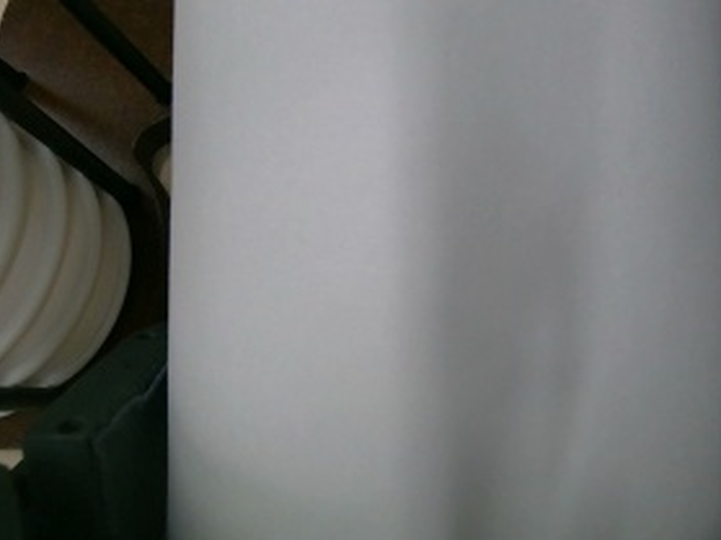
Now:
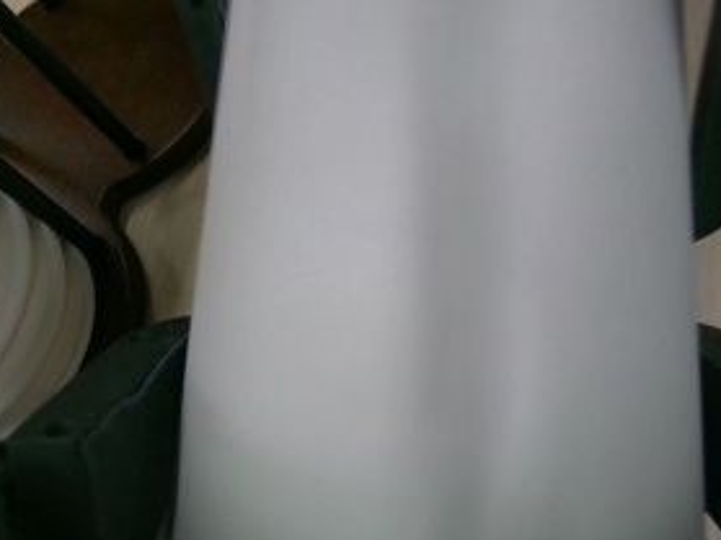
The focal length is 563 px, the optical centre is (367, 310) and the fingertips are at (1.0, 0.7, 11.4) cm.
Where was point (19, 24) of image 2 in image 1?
out of view
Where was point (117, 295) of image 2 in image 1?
[152, 248]
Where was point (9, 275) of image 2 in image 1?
[45, 224]
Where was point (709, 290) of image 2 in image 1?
out of view
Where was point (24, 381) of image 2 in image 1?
[64, 331]
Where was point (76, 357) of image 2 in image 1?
[112, 310]
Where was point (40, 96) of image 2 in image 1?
[70, 38]
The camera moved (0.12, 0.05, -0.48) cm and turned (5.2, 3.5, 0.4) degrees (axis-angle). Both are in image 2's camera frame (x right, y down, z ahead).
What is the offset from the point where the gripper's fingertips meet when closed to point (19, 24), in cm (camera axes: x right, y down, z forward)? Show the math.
Same point in image 1: out of view, so can't triangulate
Estimated depth ≈ 14.3 cm
Right of the camera ≈ -9.0 cm
Down from the camera ≈ -7.4 cm
From the fingertips = (right, down, depth) − fingertips = (-9.0, -7.4, 14.3) − (1.0, 0.7, 11.4) = (-10.0, -8.1, 2.9) cm
Would closing now pinch that exact spot? no
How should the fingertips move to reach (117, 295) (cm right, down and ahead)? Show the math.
Same point in image 1: (152, 248)
Lens distortion: small
Corrected for the turn = (152, 248) rotated by (-5.2, -3.5, -0.4) degrees = (113, 300)
Parallax in y = 300 − 295 = 5 px, too small to triangulate
Estimated depth ≈ 17.3 cm
Right of the camera = (x − centre x) × depth / focal length = (117 − 367) × 17.3 / 563 = -7.7 cm
Down from the camera = (y − centre y) × depth / focal length = (295 − 310) × 17.3 / 563 = -0.5 cm
From the fingertips = (right, down, depth) − fingertips = (-7.7, -0.5, 17.3) − (1.0, 0.7, 11.4) = (-8.7, -1.2, 5.9) cm
Would closing now pinch that exact spot? no
